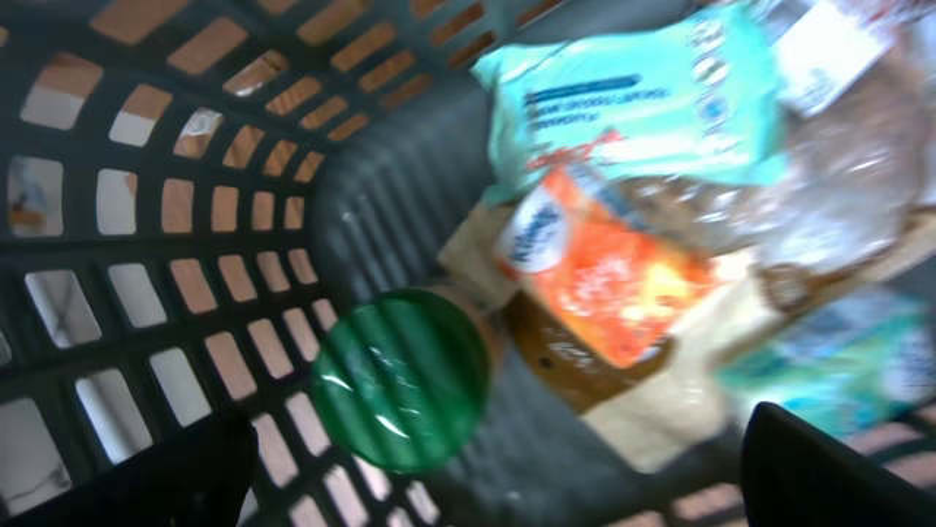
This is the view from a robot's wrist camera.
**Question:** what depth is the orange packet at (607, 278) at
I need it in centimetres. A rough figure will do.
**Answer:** Its depth is about 18 centimeters.

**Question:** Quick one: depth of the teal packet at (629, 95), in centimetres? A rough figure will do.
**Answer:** Close to 19 centimeters.

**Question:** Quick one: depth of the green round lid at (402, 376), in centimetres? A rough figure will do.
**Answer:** I'd say 17 centimeters.

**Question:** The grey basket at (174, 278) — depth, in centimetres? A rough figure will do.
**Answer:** That's 17 centimeters.

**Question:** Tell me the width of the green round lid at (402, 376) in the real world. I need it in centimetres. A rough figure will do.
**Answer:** roughly 6 centimeters

